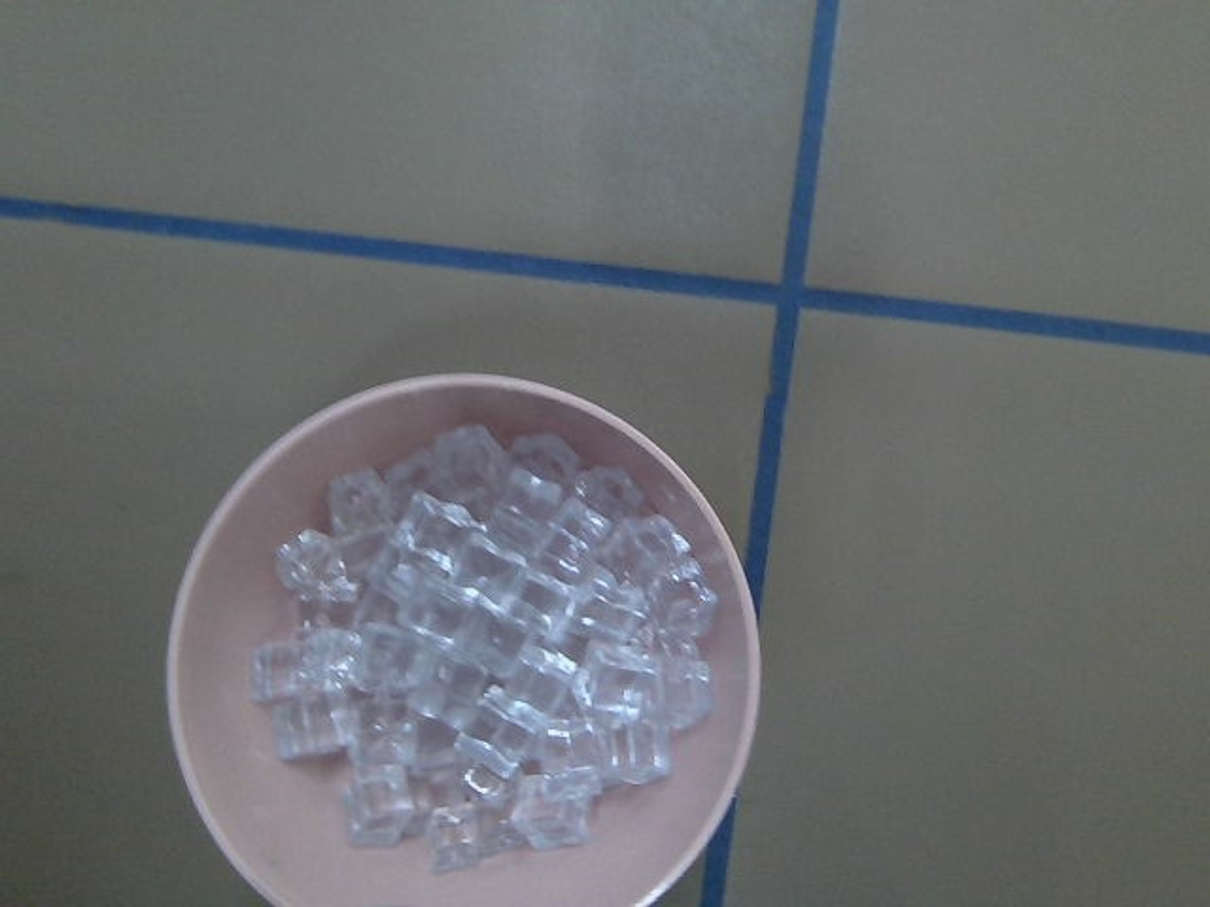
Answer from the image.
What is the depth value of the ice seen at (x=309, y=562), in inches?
Approx. 13.6 inches
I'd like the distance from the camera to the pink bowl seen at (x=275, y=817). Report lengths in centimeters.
Approx. 31.9 centimeters
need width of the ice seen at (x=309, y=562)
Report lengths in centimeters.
Approx. 2.4 centimeters
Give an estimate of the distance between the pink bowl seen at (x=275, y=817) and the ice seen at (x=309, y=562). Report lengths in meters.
Approx. 0.094 meters
